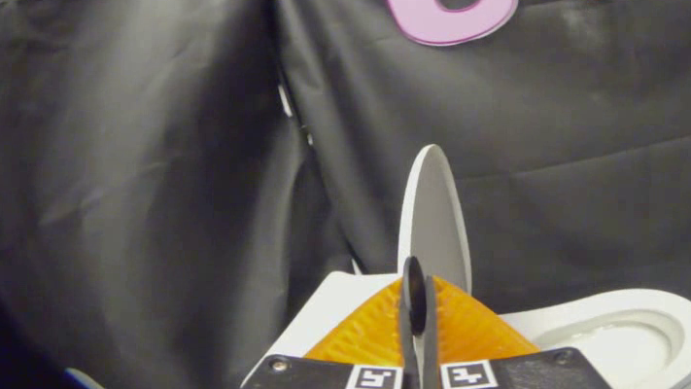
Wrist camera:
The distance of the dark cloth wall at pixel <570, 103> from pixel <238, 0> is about 27.3 in.
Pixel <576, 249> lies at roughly 18.8 in from the camera.
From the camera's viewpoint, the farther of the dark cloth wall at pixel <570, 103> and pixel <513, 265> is pixel <513, 265>.
